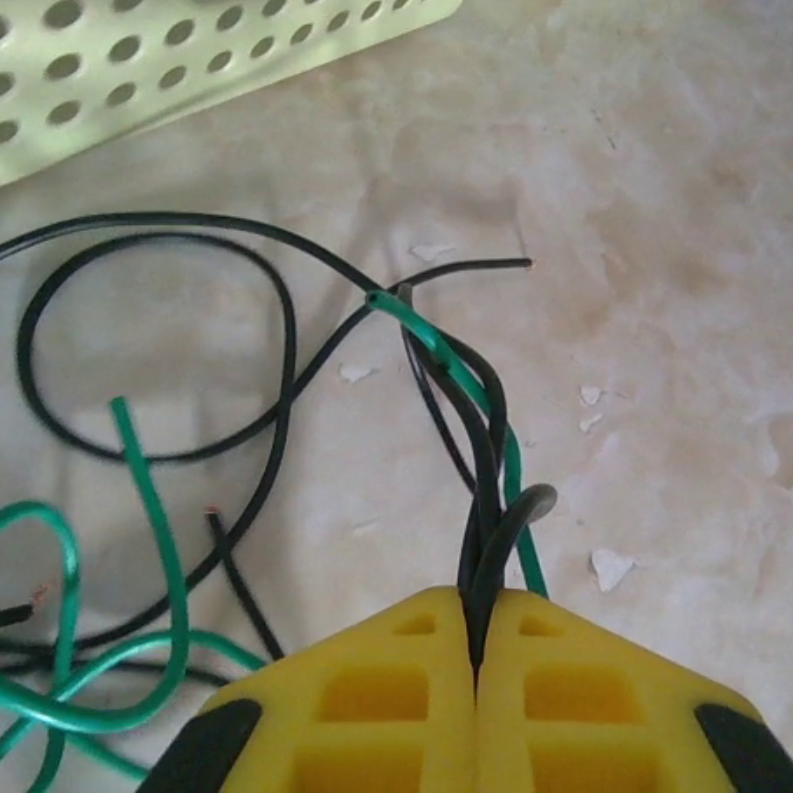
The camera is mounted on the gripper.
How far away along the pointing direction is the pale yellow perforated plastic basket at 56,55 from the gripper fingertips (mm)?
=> The pale yellow perforated plastic basket at 56,55 is 87 millimeters ahead.
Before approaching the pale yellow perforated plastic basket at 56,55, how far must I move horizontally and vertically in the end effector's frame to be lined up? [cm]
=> The sideways and vertical offset from the gripper's axis to the pale yellow perforated plastic basket at 56,55 is 9 centimeters to the left and 7 centimeters up.
